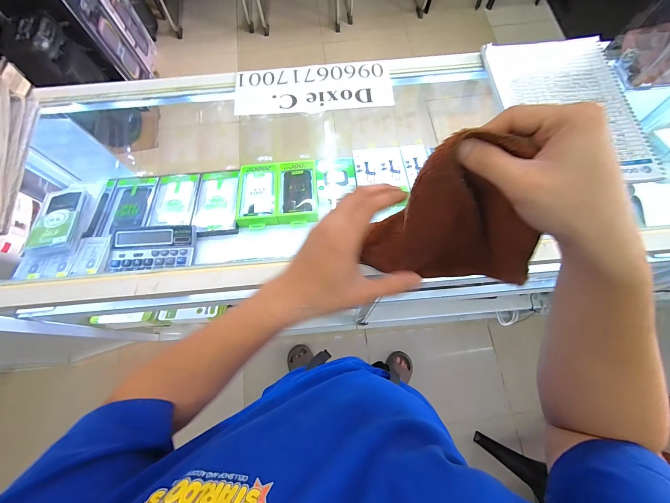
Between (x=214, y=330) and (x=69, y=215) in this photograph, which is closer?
(x=214, y=330)

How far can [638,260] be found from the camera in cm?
19.9

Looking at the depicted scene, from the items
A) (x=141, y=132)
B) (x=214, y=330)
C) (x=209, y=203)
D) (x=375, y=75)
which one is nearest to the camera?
(x=214, y=330)

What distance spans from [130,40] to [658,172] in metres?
2.518

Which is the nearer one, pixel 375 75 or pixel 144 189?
pixel 375 75

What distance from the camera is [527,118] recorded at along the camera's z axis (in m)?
0.213

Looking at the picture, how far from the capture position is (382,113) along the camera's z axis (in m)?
0.795

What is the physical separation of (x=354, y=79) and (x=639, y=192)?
802 mm

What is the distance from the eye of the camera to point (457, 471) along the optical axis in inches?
9.11

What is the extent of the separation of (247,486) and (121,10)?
8.408 feet

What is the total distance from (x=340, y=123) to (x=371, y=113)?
88 mm

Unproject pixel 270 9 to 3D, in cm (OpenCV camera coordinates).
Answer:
(-50.1, -186.7, 227.3)

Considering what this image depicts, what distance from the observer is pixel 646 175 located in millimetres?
450

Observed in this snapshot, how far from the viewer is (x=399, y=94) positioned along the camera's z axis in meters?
0.823

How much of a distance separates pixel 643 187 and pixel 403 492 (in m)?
0.991

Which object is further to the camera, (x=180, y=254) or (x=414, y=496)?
(x=180, y=254)

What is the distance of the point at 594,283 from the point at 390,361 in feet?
3.988

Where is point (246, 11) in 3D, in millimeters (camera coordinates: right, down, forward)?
(-652, -1767, 2170)

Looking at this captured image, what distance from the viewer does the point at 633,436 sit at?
25.6 centimetres

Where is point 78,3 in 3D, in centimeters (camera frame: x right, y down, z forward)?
(-124.7, -120.4, 143.1)

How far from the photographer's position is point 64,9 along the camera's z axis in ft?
4.449

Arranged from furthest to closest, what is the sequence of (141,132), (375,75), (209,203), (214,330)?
(141,132)
(209,203)
(375,75)
(214,330)

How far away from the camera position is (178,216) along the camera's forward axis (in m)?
0.732
